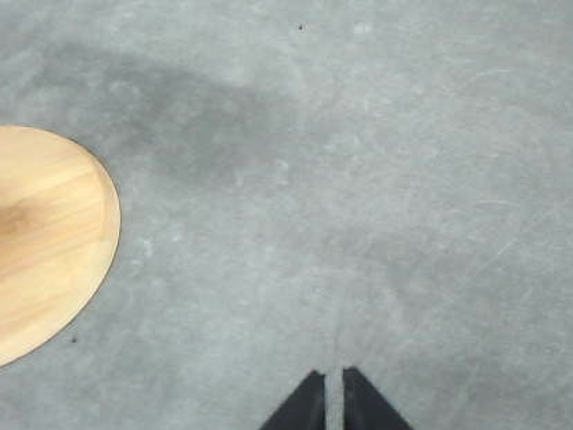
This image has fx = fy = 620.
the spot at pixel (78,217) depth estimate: 34 centimeters.
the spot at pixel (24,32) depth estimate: 44 centimeters.
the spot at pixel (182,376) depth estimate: 30 centimeters.
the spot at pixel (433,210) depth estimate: 34 centimeters.
